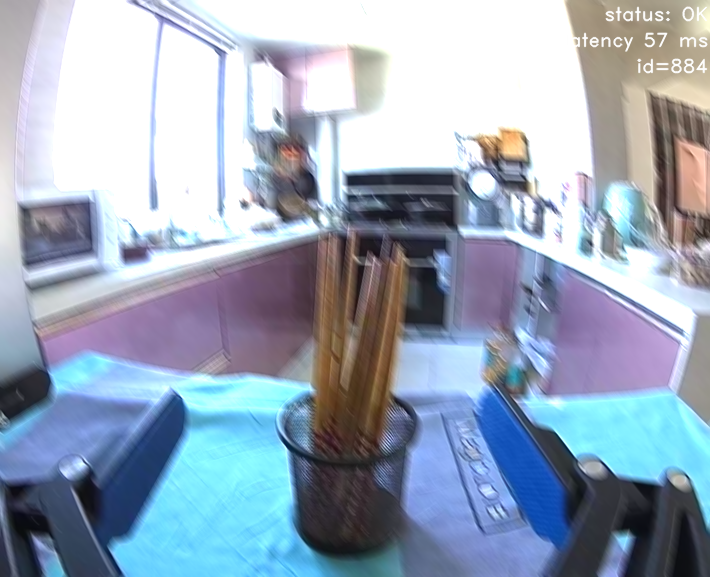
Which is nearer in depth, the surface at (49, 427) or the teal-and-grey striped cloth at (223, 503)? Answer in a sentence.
In the comparison between the surface at (49, 427) and the teal-and-grey striped cloth at (223, 503), the closer to the camera is the teal-and-grey striped cloth at (223, 503).
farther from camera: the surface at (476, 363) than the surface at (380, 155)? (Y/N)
N.
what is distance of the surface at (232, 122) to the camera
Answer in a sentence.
The camera is separated from the surface at (232, 122) by 2.22 m.
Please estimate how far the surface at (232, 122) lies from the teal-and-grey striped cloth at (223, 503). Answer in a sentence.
Taking depth into account, the surface at (232, 122) and the teal-and-grey striped cloth at (223, 503) are 2.50 m apart.
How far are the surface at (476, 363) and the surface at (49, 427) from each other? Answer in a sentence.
The distance from the surface at (476, 363) to the surface at (49, 427) is 2.18 m.
